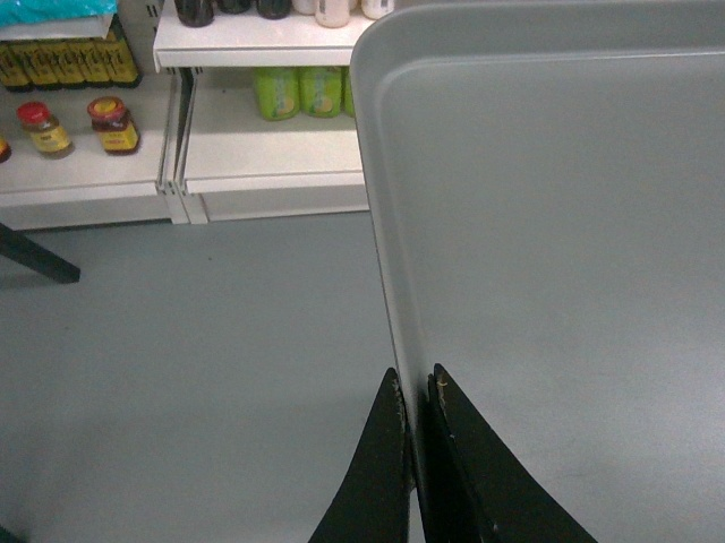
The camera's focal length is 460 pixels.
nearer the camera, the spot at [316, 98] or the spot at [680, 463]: spot at [680, 463]
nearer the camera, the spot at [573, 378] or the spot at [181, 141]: spot at [573, 378]
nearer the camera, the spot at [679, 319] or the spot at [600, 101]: spot at [679, 319]
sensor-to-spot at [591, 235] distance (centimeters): 13
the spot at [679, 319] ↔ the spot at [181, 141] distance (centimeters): 116
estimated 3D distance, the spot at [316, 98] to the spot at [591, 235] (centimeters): 106
